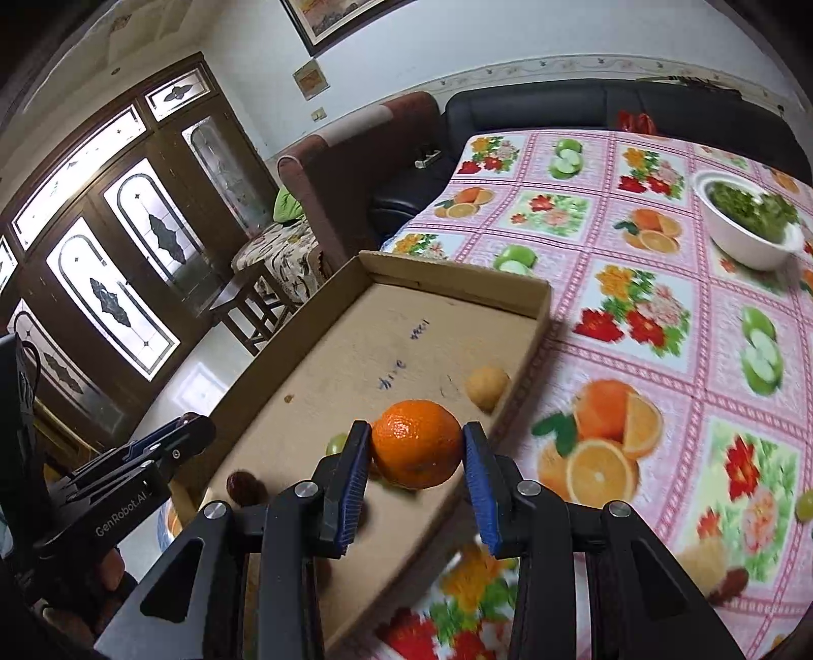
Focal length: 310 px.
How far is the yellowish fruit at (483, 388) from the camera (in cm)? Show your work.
True size ≈ 2.7 cm
Endpoints: (475, 404), (495, 367)
Size in the image = √((495 − 475)² + (404 − 367)²) = 42 px
Depth = focal length × true size ÷ size in the image = 310 × 2.7 ÷ 42 = 19.9 cm
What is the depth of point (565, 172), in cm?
33.9
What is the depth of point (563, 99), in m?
0.90
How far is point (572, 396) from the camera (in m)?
0.18
